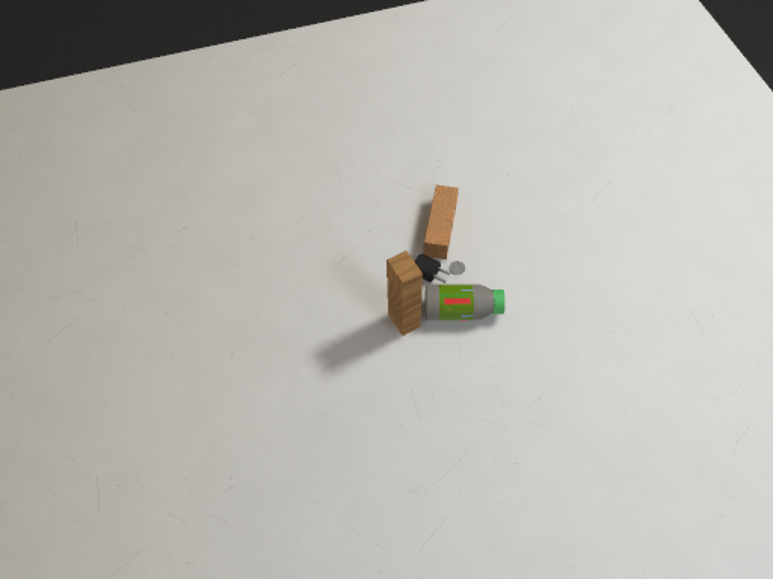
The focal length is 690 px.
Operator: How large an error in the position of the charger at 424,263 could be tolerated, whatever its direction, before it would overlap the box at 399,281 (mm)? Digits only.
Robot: 41
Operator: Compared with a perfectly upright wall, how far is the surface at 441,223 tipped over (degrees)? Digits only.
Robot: 89
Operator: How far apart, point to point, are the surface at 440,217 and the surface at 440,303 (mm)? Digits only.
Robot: 130
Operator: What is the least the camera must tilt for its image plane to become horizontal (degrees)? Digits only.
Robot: 30
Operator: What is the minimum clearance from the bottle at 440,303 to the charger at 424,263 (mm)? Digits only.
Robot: 15
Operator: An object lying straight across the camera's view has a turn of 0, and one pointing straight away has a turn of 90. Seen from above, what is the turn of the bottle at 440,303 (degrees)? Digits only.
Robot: 0
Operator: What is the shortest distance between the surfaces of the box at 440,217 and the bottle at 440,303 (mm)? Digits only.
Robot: 52
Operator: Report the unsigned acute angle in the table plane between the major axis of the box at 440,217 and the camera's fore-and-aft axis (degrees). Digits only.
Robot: 13
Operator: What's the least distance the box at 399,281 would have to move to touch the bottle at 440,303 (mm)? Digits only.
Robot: 7
